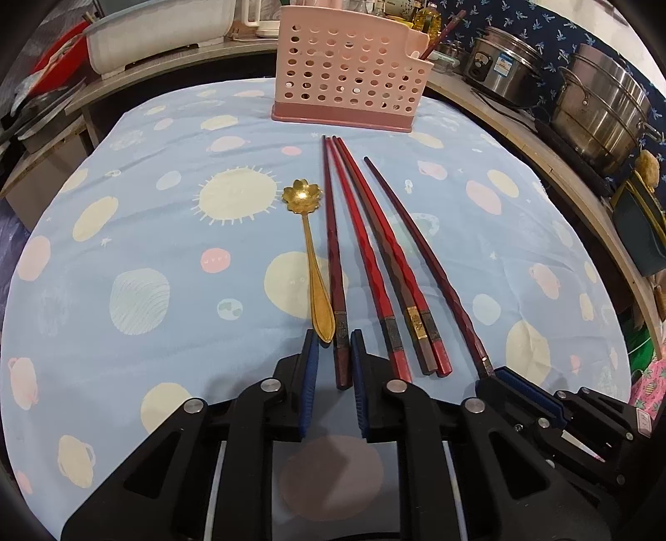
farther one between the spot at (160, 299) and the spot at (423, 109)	the spot at (423, 109)
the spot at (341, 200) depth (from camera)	19 cm
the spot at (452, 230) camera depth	19 cm
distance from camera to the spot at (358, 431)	10 cm
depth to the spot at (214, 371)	11 cm
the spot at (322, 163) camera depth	22 cm
